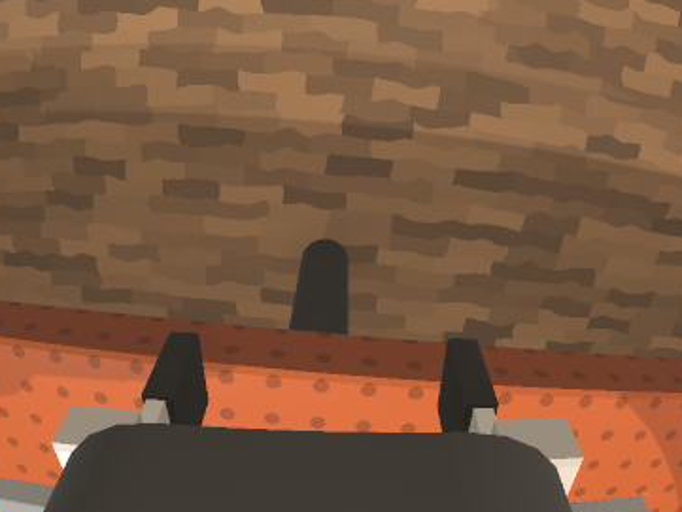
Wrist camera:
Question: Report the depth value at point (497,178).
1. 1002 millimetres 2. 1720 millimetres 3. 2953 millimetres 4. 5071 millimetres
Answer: 1

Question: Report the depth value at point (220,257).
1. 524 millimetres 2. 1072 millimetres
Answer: 2

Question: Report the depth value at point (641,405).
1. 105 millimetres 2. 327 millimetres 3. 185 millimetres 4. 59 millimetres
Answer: 3

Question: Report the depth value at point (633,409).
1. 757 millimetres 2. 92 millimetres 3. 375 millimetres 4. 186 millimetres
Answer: 4

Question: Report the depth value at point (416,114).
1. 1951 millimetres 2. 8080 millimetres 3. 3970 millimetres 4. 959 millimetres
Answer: 4

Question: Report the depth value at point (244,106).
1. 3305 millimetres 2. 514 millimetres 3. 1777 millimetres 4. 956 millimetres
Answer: 4

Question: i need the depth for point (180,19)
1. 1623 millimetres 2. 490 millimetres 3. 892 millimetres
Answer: 3

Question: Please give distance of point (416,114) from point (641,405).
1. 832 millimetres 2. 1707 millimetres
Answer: 1

